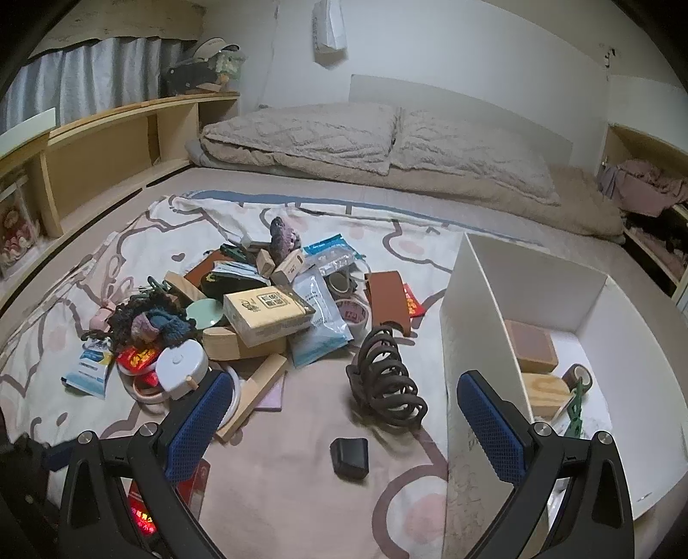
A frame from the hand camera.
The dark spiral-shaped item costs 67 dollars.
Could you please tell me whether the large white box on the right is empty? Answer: No, the large white box has several items inside it.
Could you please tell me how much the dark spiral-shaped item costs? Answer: 67 dollars
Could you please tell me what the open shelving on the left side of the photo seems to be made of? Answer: Light-coloured wood
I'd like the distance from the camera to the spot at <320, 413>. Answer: ~21.3cm
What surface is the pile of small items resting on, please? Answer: A bed with a patterned cover
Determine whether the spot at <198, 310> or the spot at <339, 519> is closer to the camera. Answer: the spot at <339, 519>
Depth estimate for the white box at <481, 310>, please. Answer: ~19.0cm
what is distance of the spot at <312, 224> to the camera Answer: ~46.9cm
